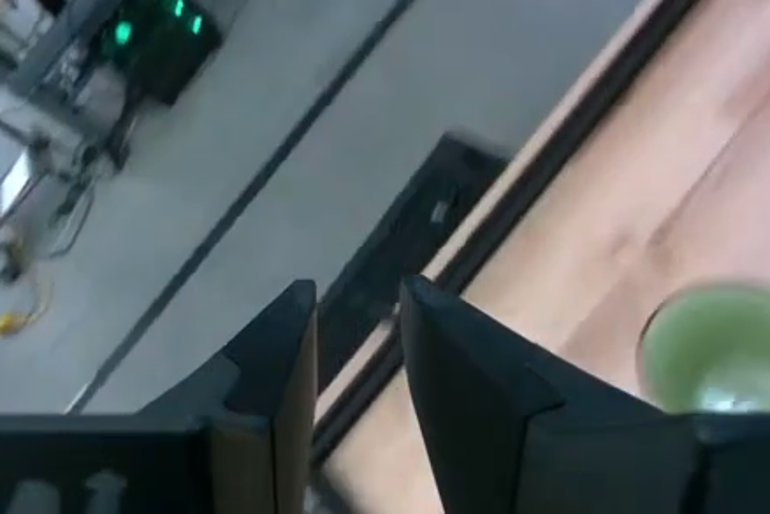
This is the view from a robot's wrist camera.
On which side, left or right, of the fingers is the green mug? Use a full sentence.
To bring the tool in line with the green mug, nudge it right.
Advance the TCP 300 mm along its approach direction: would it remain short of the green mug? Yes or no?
no
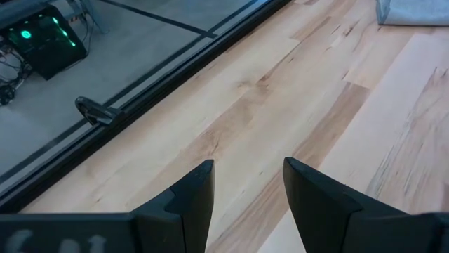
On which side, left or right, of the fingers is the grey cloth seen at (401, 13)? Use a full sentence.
To bring the tool in line with the grey cloth, nudge it right.
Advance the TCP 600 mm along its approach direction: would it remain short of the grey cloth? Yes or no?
no
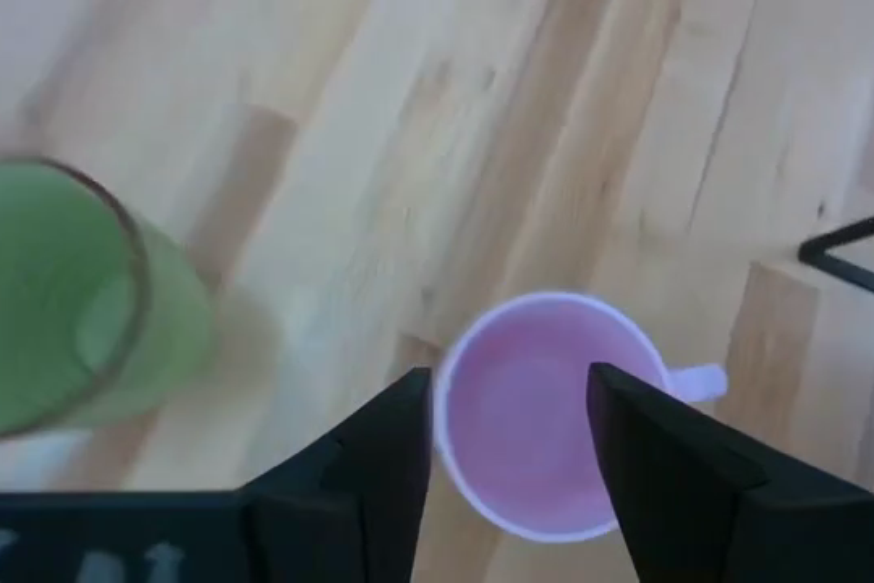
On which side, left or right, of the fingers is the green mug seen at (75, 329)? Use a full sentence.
To bring the tool in line with the green mug seen at (75, 329), nudge it left.
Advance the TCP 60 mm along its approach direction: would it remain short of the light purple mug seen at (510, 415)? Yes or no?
yes
